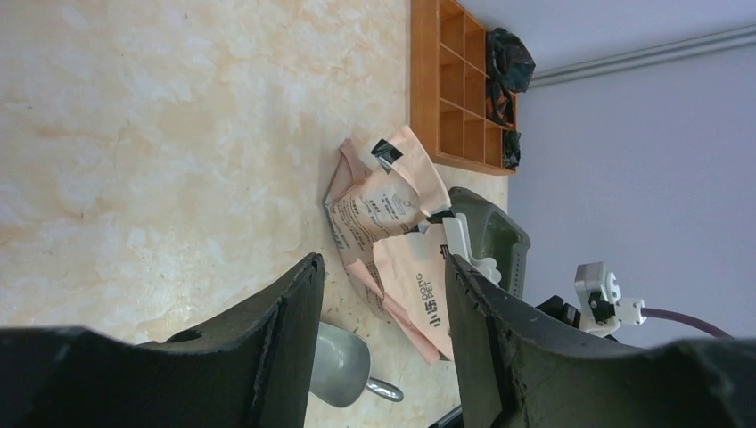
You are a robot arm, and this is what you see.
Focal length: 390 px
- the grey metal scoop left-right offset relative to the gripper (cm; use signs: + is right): -5.3
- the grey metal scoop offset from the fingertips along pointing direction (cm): 6.3
